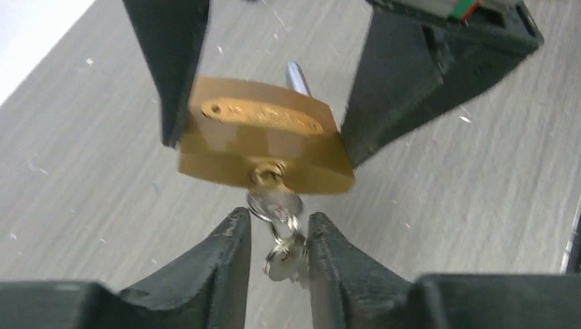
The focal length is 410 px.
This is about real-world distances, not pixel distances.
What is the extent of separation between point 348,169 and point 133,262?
0.291 m

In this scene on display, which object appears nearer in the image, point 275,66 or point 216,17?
point 275,66

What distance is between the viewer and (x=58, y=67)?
0.585 m

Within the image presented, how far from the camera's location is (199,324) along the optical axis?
0.061 metres

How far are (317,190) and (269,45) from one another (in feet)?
1.174

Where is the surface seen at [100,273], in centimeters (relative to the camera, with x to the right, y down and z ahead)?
(-18.1, 10.4, 37.9)

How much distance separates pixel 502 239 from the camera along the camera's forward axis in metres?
0.295

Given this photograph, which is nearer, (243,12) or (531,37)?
(531,37)

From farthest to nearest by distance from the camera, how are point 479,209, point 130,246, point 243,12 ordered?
point 243,12 > point 130,246 > point 479,209

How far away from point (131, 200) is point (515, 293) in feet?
1.391

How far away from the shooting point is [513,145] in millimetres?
329

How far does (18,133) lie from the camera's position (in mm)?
532

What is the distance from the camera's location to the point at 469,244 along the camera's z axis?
0.985ft

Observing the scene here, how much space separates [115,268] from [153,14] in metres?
0.336

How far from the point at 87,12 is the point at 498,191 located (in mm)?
641

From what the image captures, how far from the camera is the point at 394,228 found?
1.057 ft

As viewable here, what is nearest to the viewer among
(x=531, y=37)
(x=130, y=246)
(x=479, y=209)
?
(x=531, y=37)

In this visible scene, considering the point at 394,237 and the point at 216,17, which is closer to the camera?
the point at 394,237

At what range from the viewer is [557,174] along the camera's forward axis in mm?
308

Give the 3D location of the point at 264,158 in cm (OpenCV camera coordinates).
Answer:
(-0.9, -0.2, 14.0)

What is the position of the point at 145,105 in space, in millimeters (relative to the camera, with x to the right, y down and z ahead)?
(-175, -71, 485)

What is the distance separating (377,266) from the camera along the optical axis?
0.090 m

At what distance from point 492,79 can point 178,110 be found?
0.327 ft
